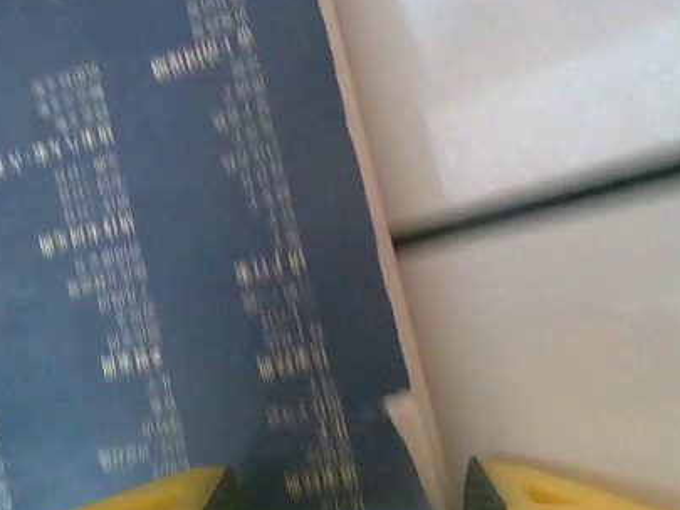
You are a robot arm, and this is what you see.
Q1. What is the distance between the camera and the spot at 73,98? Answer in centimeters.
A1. 11 centimeters

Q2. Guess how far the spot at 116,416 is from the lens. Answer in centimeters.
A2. 10 centimeters

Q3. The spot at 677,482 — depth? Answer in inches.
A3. 3 inches

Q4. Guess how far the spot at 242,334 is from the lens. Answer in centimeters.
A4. 10 centimeters

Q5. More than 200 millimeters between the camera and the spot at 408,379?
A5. no

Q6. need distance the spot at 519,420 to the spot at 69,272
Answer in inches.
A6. 3 inches

